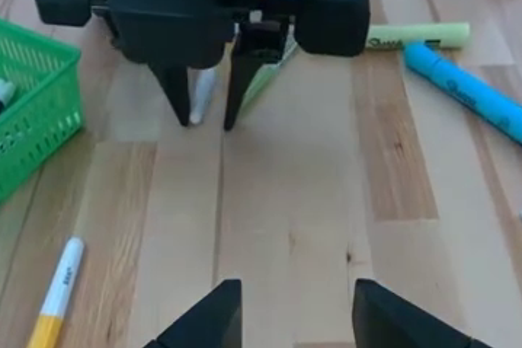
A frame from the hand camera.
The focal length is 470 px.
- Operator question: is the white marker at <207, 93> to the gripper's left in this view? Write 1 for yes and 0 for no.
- 1
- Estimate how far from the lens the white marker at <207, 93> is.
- About 13.8 inches.
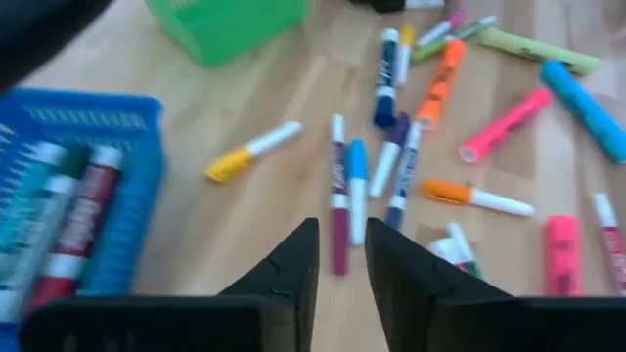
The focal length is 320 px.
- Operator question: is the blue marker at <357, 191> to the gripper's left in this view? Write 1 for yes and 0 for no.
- 0
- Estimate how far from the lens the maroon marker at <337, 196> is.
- About 9.4 inches.
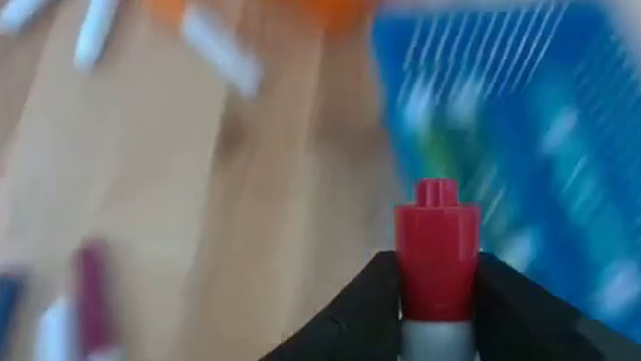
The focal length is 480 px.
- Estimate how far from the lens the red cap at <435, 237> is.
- About 3.7 inches.
